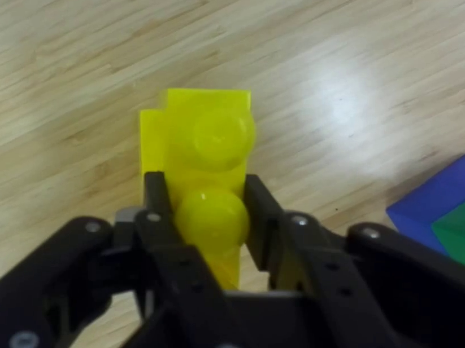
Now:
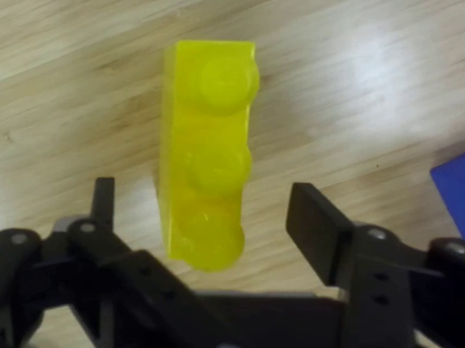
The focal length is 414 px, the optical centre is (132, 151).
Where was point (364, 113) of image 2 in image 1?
[318, 160]
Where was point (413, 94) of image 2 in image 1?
[359, 139]
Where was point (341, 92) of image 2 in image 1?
[293, 142]
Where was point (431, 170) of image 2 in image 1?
[387, 209]
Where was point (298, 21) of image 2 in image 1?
[245, 82]
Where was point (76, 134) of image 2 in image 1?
[48, 204]
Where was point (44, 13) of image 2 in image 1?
[11, 94]
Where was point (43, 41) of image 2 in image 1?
[11, 119]
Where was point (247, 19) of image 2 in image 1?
[198, 84]
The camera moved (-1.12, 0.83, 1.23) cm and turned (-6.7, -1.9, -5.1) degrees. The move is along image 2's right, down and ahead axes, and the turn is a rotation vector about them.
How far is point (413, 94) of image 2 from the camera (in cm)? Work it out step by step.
Match in image 1: (359, 139)
Lens distortion: small
With the camera's turn undone = (359, 139) rotated by (6.7, 1.9, 5.1) degrees = (381, 111)
Shift in x = 381 − 413 = -32 px
Pixels from centre = 381 − 132 = 249 px
Depth = (focal length × move right − pixels from centre × move ahead) / shift = (414 × (-1.12) − 249 × 1.23) / (-32) = (-463.68 − 306.27) / (-32) = -769.95 / (-32) = 24.1 cm
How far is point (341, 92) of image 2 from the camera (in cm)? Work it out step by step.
Match in image 1: (293, 142)
Lens distortion: small
With the camera's turn undone = (293, 142) rotated by (6.7, 1.9, 5.1) degrees = (313, 108)
Shift in x = 313 − 341 = -28 px
Pixels from centre = 313 − 132 = 181 px
Depth = (focal length × move right − pixels from centre × move ahead) / shift = (414 × (-1.12) − 181 × 1.23) / (-28) = (-463.68 − 222.63) / (-28) = -686.31 / (-28) = 24.5 cm
